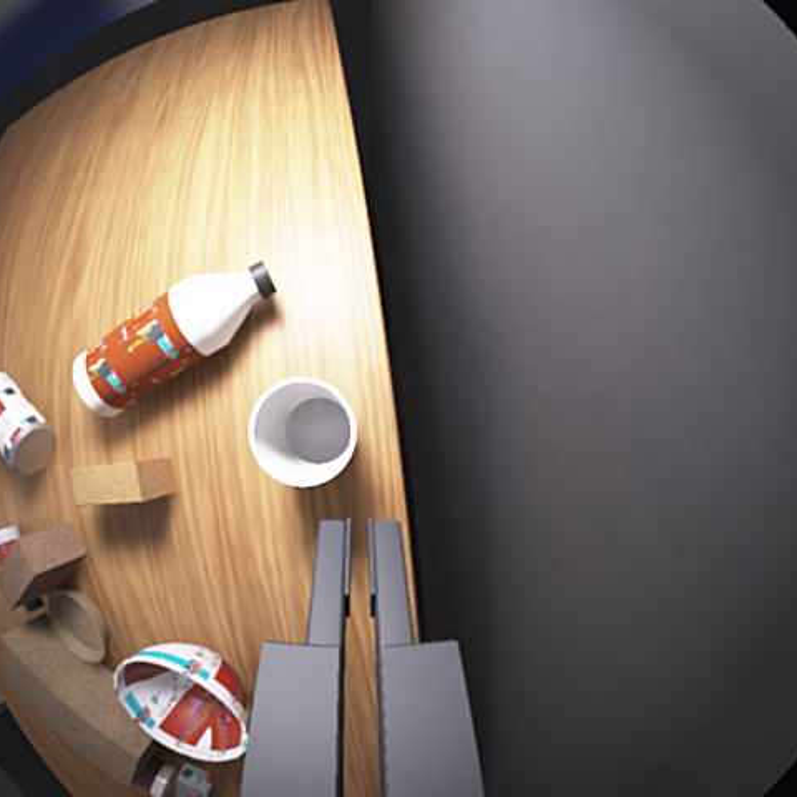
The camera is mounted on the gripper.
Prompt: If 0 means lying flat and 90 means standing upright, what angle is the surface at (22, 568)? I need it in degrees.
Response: 1 degree

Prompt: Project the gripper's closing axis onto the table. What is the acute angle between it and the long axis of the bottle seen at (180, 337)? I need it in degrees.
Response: 28 degrees

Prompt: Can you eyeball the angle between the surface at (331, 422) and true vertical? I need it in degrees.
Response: 90 degrees

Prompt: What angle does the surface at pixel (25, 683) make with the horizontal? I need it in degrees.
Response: 0 degrees

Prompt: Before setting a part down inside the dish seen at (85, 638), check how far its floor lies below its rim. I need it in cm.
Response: 2 cm

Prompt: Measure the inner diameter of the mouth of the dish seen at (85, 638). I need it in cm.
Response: 9 cm

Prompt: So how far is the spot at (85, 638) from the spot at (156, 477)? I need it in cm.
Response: 28 cm

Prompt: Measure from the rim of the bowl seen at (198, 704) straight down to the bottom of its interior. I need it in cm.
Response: 7 cm

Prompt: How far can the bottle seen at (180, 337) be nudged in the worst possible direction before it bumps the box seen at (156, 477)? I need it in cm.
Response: 4 cm

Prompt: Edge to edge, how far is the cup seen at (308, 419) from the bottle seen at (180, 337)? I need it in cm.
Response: 7 cm

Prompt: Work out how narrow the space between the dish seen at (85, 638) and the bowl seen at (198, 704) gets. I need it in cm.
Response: 6 cm

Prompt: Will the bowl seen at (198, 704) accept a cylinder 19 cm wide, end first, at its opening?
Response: nope

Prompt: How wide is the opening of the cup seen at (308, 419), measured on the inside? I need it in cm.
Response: 6 cm

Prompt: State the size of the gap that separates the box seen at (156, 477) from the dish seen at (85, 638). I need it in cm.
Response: 14 cm

